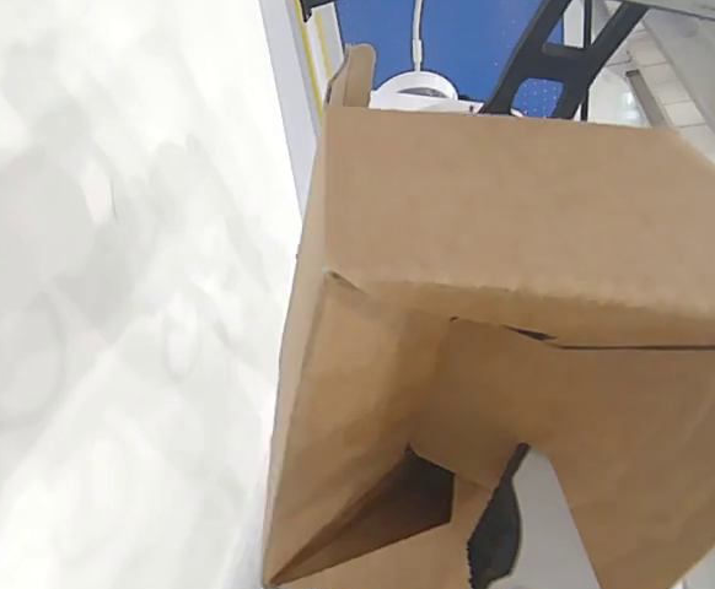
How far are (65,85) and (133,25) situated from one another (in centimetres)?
9.0

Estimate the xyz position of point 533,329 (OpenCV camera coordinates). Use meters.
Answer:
(0.025, 0.006, 0.095)

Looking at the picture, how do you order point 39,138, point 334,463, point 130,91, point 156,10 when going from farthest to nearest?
point 156,10 → point 130,91 → point 39,138 → point 334,463

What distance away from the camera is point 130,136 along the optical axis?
34.7cm

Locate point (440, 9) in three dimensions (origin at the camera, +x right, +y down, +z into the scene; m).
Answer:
(0.336, -1.221, 2.966)

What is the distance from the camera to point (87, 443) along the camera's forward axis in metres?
0.276

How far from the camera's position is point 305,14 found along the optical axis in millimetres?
2963

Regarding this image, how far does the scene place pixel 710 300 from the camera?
0.095 m

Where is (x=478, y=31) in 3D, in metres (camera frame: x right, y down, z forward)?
(0.500, -1.125, 2.992)

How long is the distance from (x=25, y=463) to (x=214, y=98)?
33.4 centimetres

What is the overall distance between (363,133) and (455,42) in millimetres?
3115

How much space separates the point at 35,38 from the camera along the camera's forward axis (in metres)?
0.270

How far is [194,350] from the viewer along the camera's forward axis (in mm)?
413

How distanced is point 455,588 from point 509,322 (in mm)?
76

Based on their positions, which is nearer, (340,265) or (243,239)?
(340,265)

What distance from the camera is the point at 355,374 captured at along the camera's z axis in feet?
0.320

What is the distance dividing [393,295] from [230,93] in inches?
18.20

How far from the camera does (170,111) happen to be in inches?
15.74

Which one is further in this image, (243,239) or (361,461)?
(243,239)

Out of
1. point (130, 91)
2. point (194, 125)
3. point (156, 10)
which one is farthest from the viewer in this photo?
point (194, 125)

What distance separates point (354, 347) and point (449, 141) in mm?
54

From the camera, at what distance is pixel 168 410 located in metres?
0.368

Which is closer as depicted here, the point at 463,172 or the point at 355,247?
the point at 355,247
